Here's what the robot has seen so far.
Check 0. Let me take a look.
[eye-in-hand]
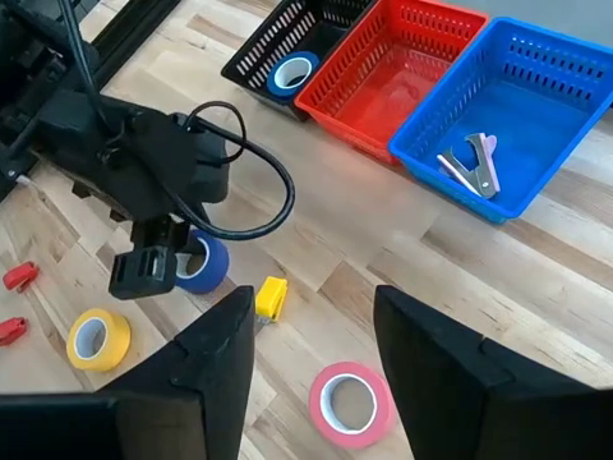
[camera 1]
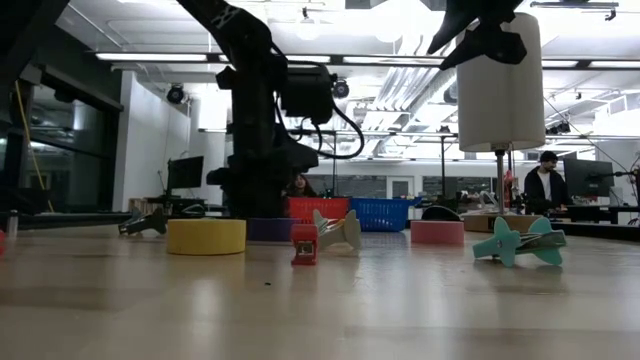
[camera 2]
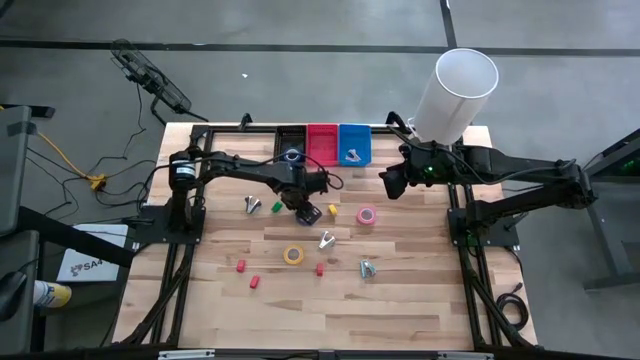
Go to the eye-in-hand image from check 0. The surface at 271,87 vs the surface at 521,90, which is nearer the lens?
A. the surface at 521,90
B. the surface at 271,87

A

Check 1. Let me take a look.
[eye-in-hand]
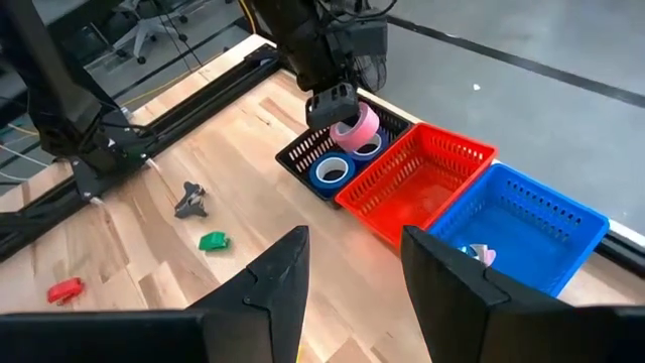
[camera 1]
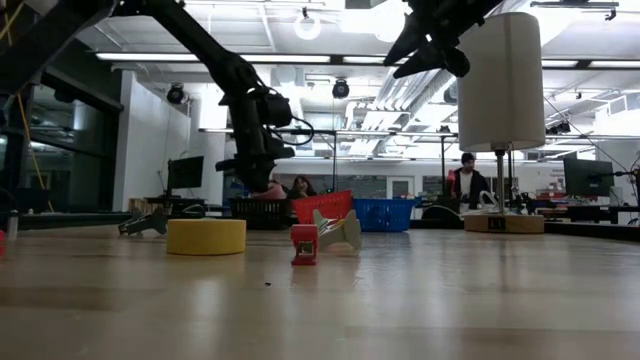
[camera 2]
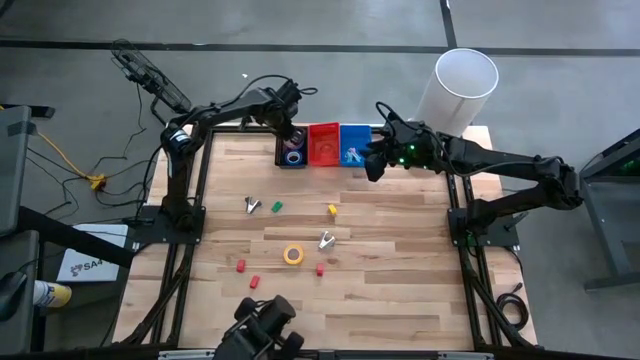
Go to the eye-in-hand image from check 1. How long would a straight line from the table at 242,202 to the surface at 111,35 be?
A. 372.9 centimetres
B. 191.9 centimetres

A

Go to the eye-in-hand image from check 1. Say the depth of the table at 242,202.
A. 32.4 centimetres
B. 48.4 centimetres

B

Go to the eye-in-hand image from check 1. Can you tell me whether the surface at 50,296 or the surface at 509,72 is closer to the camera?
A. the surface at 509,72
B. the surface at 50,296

B

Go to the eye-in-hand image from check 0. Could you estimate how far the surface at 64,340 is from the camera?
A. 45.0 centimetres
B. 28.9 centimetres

A

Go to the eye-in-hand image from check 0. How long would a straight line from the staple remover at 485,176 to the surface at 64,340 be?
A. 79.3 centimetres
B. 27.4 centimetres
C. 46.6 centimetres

C

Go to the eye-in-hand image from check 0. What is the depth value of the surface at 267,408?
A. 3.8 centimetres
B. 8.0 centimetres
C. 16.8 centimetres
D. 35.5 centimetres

D

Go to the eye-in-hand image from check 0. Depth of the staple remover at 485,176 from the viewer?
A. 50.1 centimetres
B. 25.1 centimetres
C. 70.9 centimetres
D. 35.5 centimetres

D

